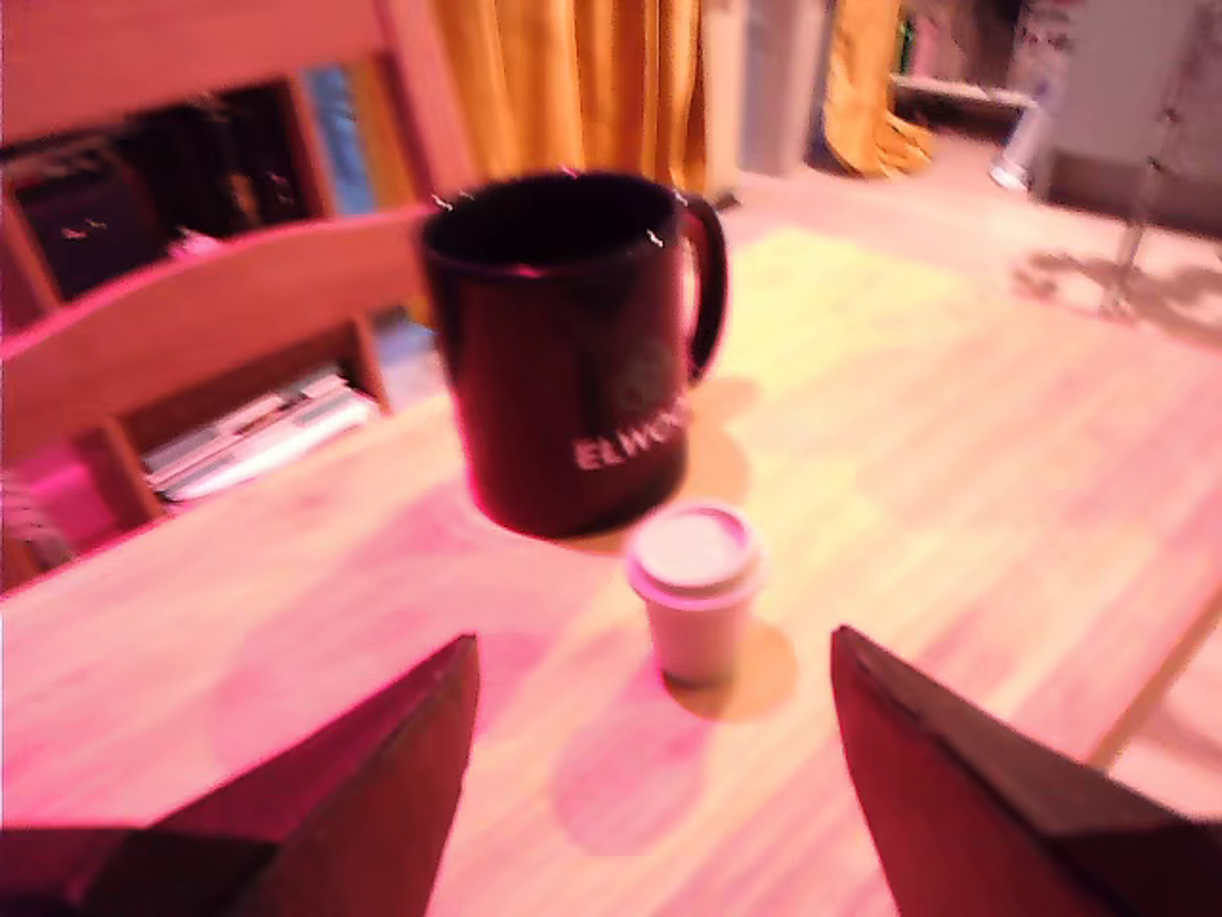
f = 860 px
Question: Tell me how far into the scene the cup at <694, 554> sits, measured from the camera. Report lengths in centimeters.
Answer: 21.4 cm

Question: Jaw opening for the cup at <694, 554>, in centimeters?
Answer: 2.8 cm

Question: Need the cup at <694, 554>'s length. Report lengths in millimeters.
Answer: 48 mm

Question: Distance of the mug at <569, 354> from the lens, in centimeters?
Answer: 24.5 cm

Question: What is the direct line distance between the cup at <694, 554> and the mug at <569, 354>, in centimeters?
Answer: 7.0 cm

